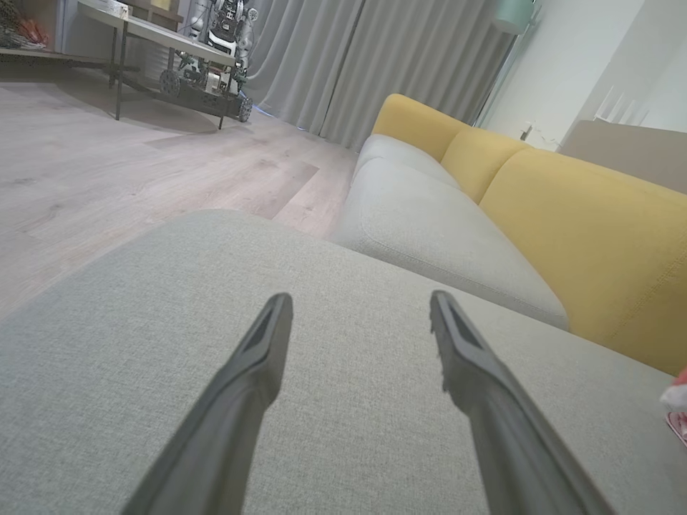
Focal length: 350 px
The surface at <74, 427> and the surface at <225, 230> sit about 30.1 cm from each other.
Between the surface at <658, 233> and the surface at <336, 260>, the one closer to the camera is the surface at <336, 260>.
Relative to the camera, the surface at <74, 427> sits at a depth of 20.1 cm.
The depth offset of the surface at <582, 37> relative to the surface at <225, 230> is 153.7 cm.
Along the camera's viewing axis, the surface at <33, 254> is 82.1 cm out.
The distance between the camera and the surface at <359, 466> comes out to 23.4 cm.
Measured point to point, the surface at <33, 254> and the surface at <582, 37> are 276.7 cm apart.
